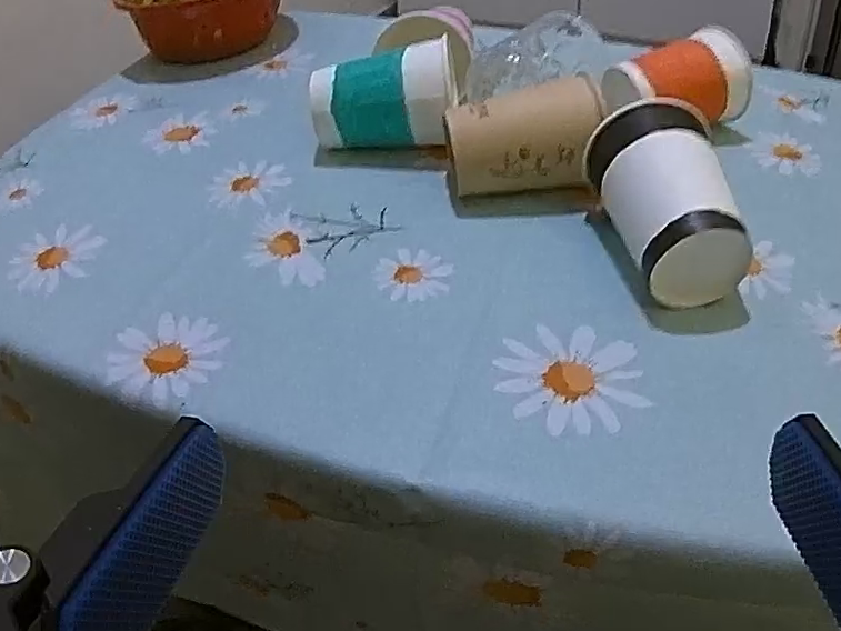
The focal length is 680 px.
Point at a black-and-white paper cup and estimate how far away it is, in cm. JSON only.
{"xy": [651, 159], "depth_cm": 32.8}
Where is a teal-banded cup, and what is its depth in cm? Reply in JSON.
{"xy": [386, 99], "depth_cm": 41.1}
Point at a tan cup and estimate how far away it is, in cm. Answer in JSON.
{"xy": [514, 139], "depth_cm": 37.2}
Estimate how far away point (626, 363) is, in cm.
29.8
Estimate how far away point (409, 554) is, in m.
0.270
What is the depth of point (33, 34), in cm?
71.0
